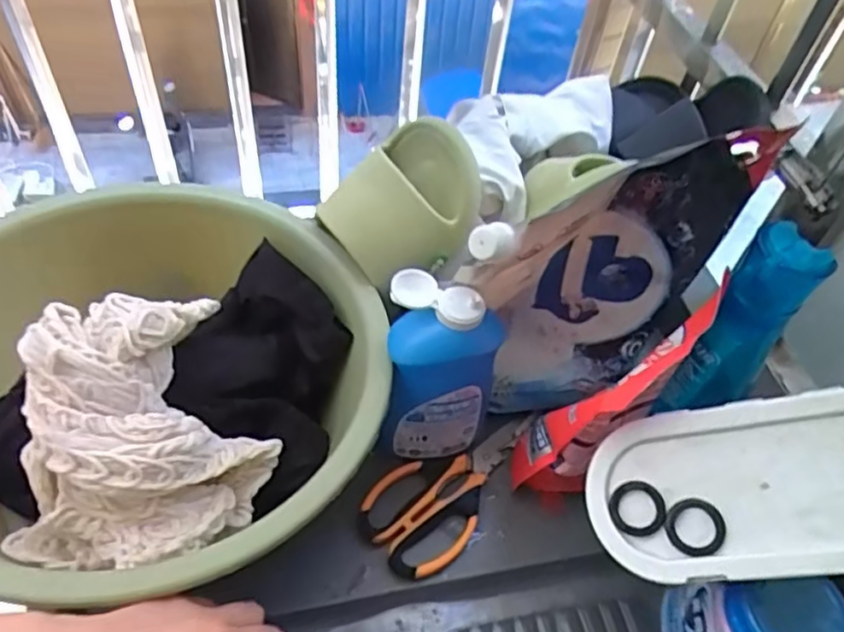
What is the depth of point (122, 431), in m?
0.377
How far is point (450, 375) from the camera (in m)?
0.483
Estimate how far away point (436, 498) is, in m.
0.546
